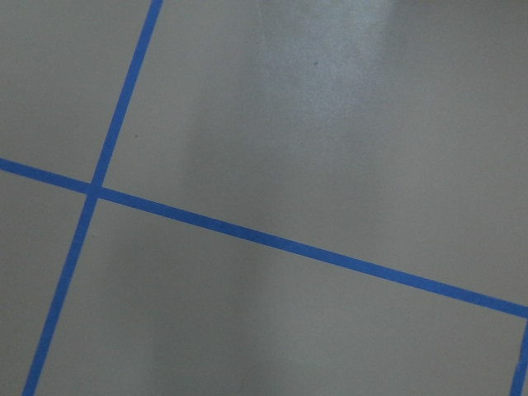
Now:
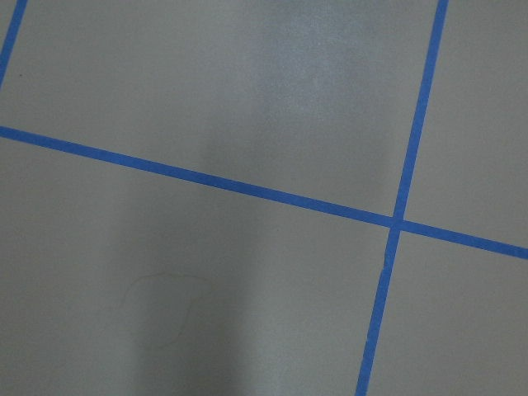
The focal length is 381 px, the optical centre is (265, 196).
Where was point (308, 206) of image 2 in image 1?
[442, 292]
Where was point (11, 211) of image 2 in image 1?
[123, 283]
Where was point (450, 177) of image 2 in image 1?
out of view
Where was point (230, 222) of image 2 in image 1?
[358, 305]
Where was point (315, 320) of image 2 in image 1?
out of view
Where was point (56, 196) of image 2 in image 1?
[172, 269]
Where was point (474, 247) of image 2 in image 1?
out of view
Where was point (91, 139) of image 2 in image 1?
[211, 209]
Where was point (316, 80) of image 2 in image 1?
[452, 155]
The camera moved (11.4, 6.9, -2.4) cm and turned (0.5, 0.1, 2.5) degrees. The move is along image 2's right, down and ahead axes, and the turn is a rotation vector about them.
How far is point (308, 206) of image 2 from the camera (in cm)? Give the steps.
Same point in image 1: (442, 292)
Lens distortion: small
Corrected for the turn = (442, 292) rotated by (-0.5, -0.1, -2.5) degrees = (446, 288)
Disparity in x = 446 − 308 = 138 px
Pixels from centre = 446 − 265 = 181 px
Depth = (focal length × move right − pixels from centre × move ahead) ÷ disparity = (381 × 11.4 − 181 × (-2.4)) ÷ 138 = (4343.4 − (-434.4)) ÷ 138 = 4777.8 ÷ 138 = 34.6 cm
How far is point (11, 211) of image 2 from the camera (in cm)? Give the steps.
Same point in image 1: (123, 283)
Lens distortion: small
Corrected for the turn = (123, 283) rotated by (-0.5, -0.1, -2.5) degrees = (126, 293)
Disparity in x = 126 − 11 = 115 px
Pixels from centre = 126 − 265 = -139 px
Depth = (focal length × move right − pixels from centre × move ahead) ÷ disparity = (381 × 11.4 − (-139) × (-2.4)) ÷ 115 = (4343.4 − 333.6) ÷ 115 = 4009.8 ÷ 115 = 34.9 cm
